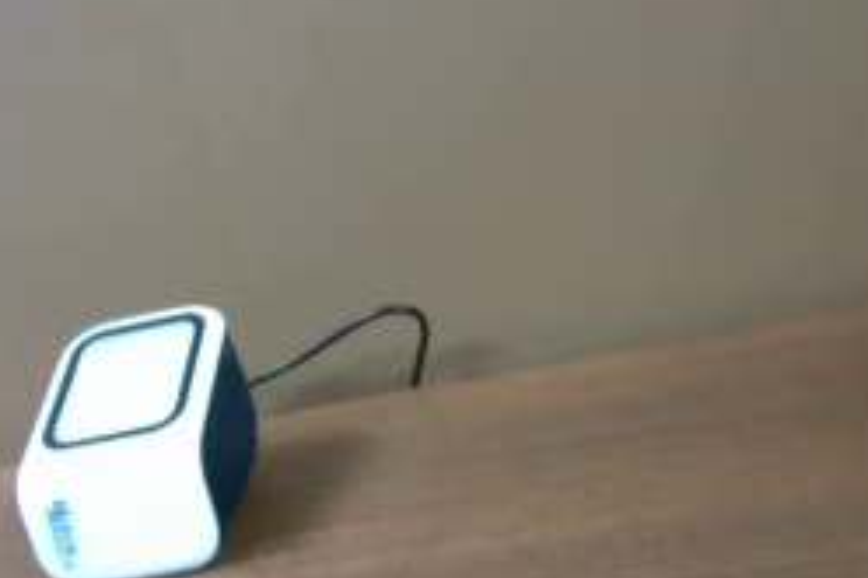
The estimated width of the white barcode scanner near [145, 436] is 10.8 cm.
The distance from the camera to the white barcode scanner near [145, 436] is 50.9 cm.
